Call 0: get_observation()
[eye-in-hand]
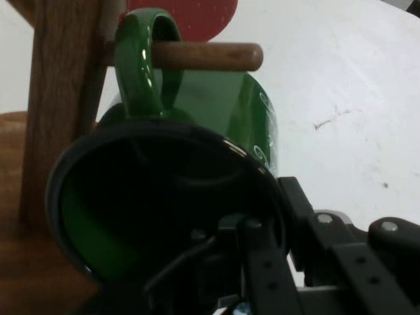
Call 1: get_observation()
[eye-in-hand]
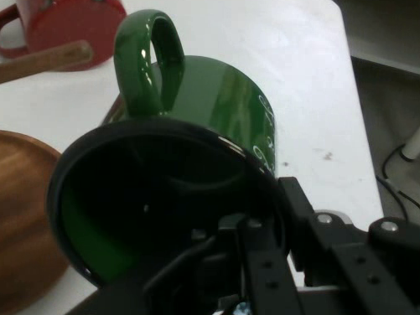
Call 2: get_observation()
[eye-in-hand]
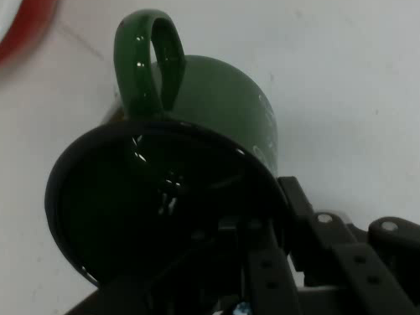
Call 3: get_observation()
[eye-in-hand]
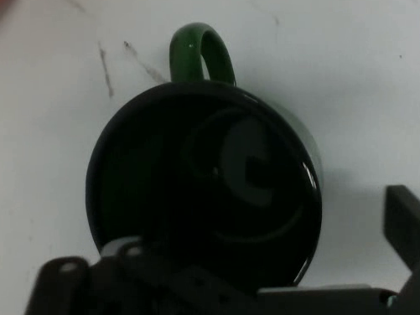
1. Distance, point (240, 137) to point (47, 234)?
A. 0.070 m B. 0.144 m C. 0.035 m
B. 0.144 m
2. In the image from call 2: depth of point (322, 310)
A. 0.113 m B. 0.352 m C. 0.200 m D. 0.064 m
A. 0.113 m
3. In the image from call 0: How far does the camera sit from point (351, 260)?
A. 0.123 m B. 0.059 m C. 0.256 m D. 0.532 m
A. 0.123 m
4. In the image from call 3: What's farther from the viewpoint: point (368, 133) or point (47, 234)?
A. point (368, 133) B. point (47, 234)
B. point (47, 234)
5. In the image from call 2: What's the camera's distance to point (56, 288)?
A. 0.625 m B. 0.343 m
B. 0.343 m
